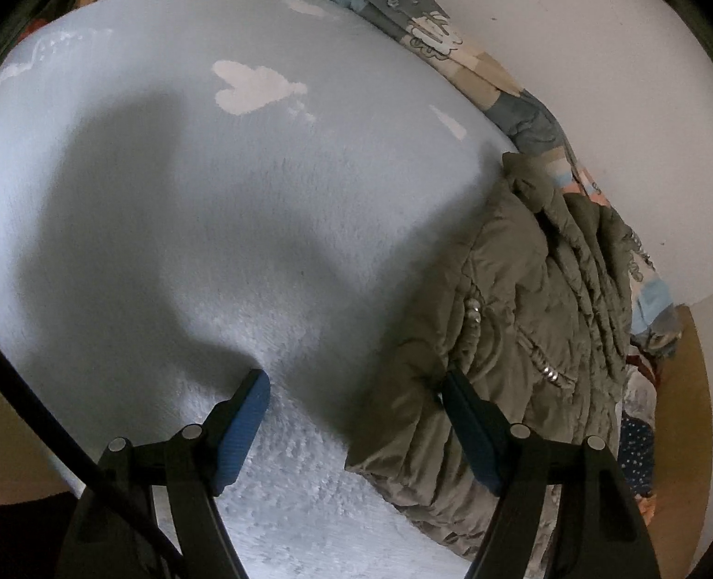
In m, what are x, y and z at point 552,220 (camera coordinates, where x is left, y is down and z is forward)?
(-0.243, -0.088, 0.288)

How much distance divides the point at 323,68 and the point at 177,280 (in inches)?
11.01

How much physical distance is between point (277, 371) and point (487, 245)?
0.551 feet

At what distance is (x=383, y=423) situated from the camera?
10.5 centimetres

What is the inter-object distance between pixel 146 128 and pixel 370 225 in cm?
16.6

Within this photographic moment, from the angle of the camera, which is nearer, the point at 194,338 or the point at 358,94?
the point at 194,338

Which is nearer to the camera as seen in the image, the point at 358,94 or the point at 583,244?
the point at 358,94

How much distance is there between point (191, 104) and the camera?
0.479 feet

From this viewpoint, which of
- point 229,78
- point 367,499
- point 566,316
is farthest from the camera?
point 566,316

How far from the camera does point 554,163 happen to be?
51.6 centimetres

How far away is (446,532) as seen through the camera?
0.12m

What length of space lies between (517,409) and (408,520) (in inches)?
4.10

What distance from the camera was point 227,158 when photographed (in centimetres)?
14.7

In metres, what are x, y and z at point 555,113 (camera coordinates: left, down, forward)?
(-0.758, -0.681, 0.733)

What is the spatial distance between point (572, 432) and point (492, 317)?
175 millimetres

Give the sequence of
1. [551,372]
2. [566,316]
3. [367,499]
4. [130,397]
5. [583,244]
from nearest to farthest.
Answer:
[130,397] → [367,499] → [551,372] → [566,316] → [583,244]

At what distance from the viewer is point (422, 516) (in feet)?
0.36

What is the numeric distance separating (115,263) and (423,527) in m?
0.21

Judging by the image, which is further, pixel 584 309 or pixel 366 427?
pixel 584 309

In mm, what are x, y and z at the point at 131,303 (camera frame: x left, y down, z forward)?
(98, 5, 96)

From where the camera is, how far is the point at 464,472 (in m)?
0.11

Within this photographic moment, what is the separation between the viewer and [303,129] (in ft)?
0.62

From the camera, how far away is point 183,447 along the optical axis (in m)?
0.06
